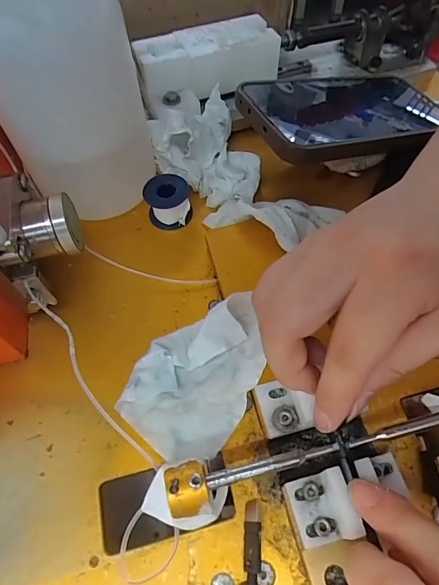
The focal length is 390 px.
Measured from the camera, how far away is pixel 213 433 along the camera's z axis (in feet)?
0.641

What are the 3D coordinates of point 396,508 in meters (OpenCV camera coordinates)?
(0.064, 0.078, 0.140)

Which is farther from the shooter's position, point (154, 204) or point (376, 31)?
point (376, 31)

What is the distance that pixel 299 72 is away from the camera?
0.326 m

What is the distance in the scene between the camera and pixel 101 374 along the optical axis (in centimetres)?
21.5

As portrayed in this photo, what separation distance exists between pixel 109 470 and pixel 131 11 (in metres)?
0.358

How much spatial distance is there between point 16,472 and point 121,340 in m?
0.082

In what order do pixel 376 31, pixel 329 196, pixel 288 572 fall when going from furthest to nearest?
pixel 376 31
pixel 329 196
pixel 288 572

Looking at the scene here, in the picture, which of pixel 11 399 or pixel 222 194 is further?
pixel 222 194

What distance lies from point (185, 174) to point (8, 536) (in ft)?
0.754

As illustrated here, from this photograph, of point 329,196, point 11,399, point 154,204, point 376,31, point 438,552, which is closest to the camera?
point 438,552

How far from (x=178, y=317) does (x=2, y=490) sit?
0.399 ft

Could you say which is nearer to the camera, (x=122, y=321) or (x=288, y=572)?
(x=288, y=572)

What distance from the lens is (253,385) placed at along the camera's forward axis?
19.4 centimetres

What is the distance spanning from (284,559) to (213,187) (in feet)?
0.709

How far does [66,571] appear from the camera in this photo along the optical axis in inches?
6.62

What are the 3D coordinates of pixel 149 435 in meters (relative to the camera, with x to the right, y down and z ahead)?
(-0.035, 0.072, 0.194)

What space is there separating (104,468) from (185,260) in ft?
0.422

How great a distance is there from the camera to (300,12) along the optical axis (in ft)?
5.924

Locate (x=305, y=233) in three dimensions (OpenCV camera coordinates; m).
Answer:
(0.055, -0.037, 0.246)

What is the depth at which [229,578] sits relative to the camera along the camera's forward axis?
165 mm

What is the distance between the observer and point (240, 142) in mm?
300

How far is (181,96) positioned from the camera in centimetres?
28.6
